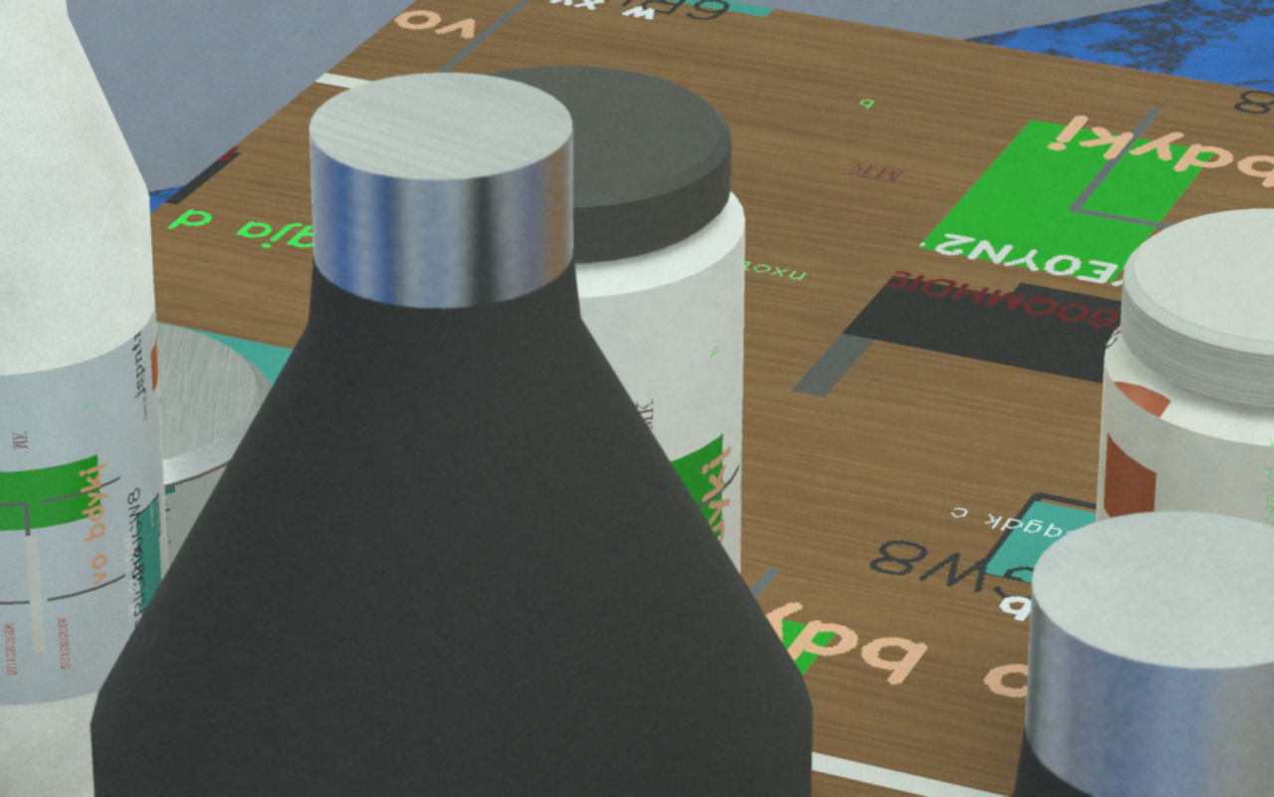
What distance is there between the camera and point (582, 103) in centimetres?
93.7

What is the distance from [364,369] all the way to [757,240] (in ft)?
2.315

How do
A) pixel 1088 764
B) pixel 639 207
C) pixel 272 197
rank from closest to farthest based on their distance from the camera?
pixel 1088 764, pixel 639 207, pixel 272 197

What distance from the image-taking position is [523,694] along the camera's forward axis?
527mm

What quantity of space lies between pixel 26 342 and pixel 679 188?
131mm

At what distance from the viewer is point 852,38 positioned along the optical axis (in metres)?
1.352

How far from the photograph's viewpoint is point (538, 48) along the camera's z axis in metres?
1.345

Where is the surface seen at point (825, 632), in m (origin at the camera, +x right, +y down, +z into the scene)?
(0.043, 0.053, 1.047)

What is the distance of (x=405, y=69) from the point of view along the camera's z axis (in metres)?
1.331

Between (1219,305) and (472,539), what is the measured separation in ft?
1.295

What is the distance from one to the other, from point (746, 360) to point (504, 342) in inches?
25.31

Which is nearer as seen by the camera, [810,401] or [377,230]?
[377,230]

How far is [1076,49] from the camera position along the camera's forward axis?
357.4cm

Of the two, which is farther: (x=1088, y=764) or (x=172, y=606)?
(x=172, y=606)

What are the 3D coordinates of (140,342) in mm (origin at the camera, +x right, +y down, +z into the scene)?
(-99, -11, 926)

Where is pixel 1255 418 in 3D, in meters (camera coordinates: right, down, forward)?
(0.119, 0.004, 0.891)

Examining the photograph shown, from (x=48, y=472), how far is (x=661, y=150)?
0.450 ft

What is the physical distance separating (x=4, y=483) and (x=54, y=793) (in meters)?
0.073

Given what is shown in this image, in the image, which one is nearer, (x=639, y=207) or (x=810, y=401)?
(x=639, y=207)

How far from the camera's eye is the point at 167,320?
1187mm

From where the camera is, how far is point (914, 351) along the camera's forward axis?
117.2 centimetres

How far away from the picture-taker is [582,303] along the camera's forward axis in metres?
0.904

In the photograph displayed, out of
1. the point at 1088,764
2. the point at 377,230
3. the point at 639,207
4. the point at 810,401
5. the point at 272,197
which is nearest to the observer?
the point at 1088,764
